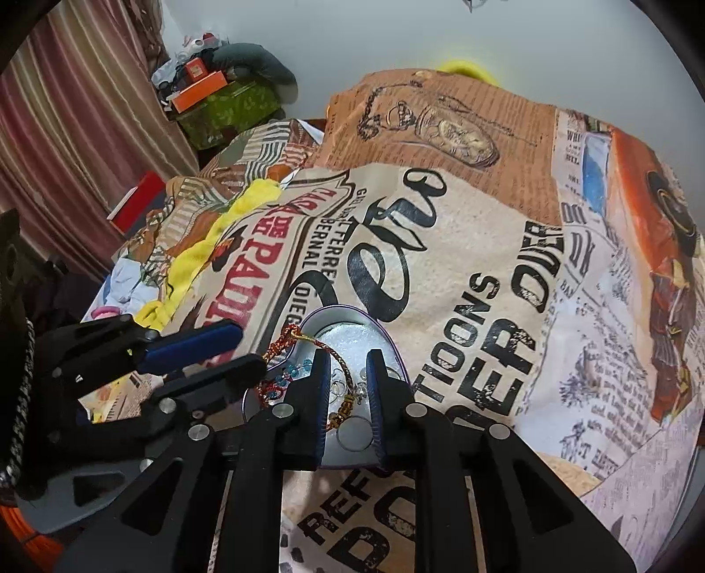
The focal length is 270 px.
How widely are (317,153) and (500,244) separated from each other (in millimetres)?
295

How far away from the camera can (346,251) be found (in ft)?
0.684

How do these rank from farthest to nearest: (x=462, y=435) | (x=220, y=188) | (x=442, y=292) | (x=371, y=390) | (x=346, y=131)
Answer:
(x=220, y=188), (x=346, y=131), (x=442, y=292), (x=371, y=390), (x=462, y=435)

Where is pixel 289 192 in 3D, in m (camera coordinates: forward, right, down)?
(0.369, -0.078, -0.143)

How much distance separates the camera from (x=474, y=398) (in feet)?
0.507

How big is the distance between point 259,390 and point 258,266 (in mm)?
110

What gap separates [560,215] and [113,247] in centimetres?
185.7

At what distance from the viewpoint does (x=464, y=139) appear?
1.033 feet

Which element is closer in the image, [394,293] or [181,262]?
[394,293]

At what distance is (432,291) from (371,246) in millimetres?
58

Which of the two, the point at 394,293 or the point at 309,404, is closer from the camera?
the point at 309,404

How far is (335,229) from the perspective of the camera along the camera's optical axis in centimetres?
22.3

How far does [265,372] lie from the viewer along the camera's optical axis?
4.56 inches

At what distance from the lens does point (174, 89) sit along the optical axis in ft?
3.163

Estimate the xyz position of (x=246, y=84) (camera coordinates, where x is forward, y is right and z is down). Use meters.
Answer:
(1.066, -0.514, -1.096)

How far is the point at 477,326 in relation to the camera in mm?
167

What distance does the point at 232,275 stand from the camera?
217 millimetres

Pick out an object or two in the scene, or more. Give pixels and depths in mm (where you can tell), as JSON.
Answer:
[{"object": "bedspread", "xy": [484, 246], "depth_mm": 200}, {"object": "round disc", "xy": [354, 433], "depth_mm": 139}, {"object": "braided bracelet", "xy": [344, 368]}, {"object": "heart-shaped tin", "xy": [352, 321], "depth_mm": 173}]
